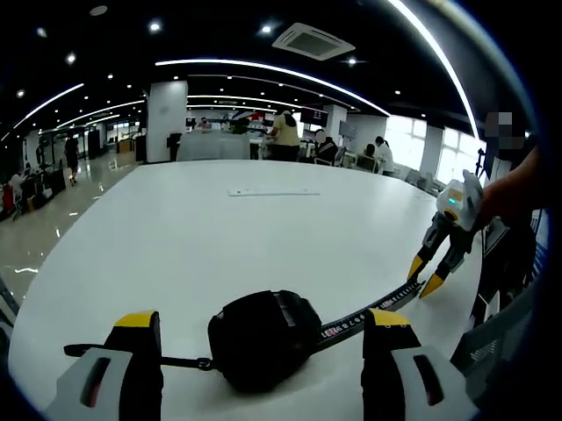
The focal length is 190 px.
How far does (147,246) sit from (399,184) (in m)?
1.358

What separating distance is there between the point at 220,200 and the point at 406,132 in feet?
20.944

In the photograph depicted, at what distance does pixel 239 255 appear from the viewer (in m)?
0.276

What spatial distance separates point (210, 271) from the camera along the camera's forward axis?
0.239 metres

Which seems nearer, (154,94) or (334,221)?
(334,221)

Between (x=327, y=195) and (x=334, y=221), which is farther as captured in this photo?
(x=327, y=195)

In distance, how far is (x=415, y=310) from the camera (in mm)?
186

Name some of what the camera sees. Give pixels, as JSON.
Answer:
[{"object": "case", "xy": [263, 337]}]

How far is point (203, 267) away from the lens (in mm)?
242

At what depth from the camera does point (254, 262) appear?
266 millimetres

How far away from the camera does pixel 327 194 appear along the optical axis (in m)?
0.587

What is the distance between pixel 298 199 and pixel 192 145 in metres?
0.923

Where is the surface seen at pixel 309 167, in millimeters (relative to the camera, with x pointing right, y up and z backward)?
(206, 291, -956)

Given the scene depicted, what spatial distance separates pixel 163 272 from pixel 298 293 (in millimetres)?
184

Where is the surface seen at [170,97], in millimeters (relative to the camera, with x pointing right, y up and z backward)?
(-2614, 3243, -3525)

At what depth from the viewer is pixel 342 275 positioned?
0.255 meters

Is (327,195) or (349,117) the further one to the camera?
(349,117)

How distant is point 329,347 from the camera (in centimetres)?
15.4
